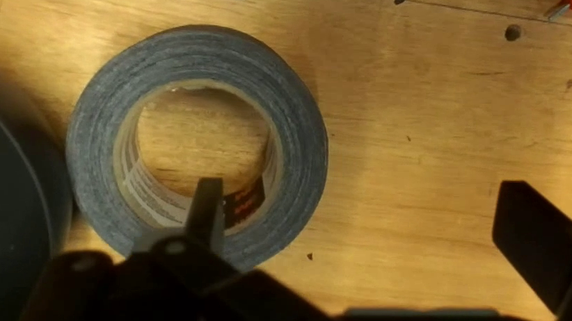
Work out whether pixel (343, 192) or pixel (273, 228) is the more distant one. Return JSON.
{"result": "pixel (343, 192)"}
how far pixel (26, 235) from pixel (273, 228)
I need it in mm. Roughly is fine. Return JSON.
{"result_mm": 147}
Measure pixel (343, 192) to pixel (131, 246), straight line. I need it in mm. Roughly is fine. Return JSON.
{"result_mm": 128}
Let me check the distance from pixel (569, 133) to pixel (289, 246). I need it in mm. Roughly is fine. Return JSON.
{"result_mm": 185}
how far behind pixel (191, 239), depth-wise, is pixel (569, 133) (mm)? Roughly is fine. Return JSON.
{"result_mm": 199}
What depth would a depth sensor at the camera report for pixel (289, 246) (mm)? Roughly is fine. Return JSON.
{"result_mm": 323}
